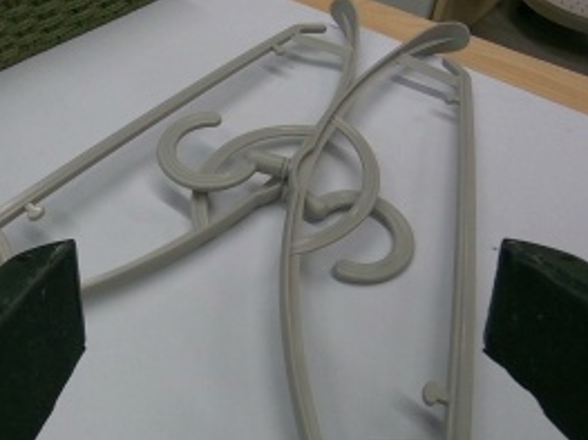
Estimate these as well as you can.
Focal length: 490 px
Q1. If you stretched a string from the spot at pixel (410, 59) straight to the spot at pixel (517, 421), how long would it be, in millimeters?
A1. Approximately 269mm

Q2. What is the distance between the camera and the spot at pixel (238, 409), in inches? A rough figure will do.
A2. Approximately 8in

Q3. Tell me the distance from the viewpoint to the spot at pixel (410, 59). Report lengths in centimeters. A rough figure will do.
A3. Approximately 39cm

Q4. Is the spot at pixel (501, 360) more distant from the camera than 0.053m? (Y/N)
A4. Y

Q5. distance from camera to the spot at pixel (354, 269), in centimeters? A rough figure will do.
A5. Approximately 27cm

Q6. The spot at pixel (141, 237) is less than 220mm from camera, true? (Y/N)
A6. N

